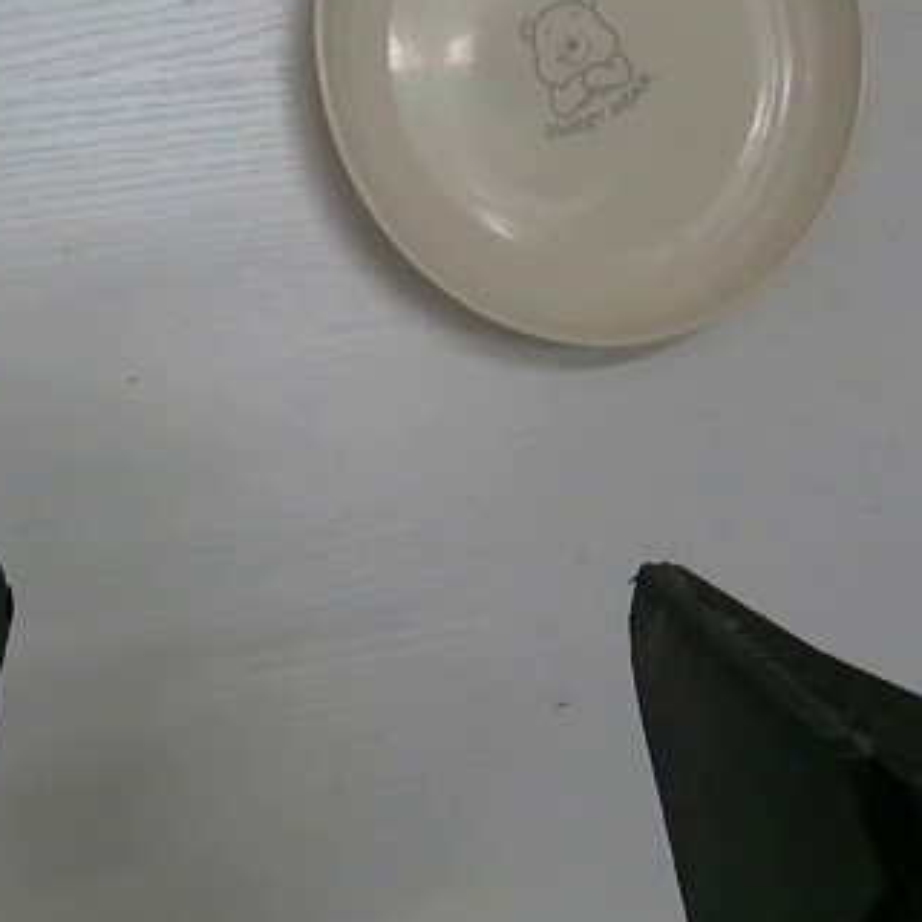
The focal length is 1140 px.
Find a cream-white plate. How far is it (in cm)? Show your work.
Pixel: (589, 10)
Edges: (318, 51), (862, 51)
Span in the image = 862 − 318 = 544 px
Actual span ≈ 19.4 cm
Distance from the camera = focal length × actual span / span in the image = 1140 × 19.4 / 544 = 40.7 cm
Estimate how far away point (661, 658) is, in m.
0.135
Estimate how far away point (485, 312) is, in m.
0.380
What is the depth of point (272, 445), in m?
0.383
